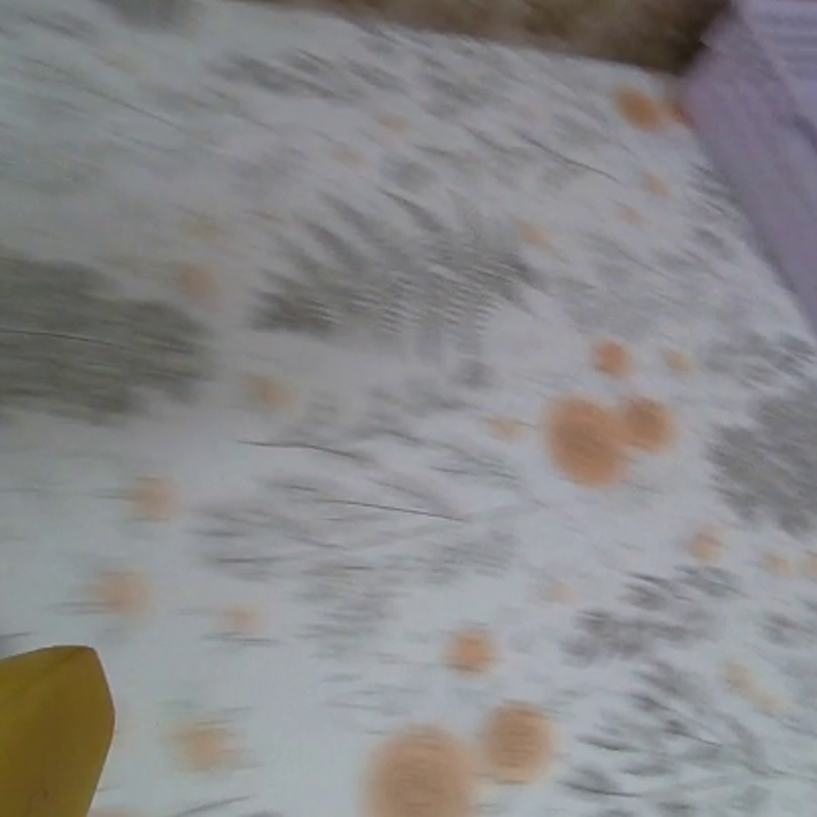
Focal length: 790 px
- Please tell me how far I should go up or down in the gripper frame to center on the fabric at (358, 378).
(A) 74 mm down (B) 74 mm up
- (A) 74 mm down
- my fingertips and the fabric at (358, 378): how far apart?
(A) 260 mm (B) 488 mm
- (A) 260 mm
